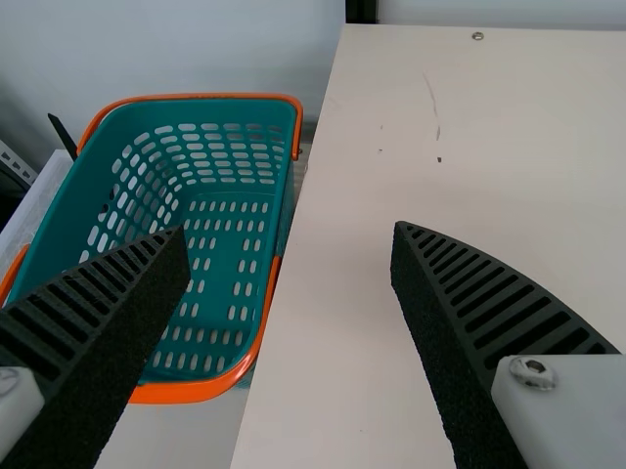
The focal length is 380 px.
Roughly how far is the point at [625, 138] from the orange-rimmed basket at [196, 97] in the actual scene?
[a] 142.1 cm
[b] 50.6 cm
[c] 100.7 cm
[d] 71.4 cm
b

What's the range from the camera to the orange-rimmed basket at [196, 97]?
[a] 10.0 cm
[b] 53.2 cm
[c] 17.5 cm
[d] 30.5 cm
b

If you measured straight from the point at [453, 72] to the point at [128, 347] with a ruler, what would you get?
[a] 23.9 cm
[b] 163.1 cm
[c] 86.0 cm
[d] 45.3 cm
d

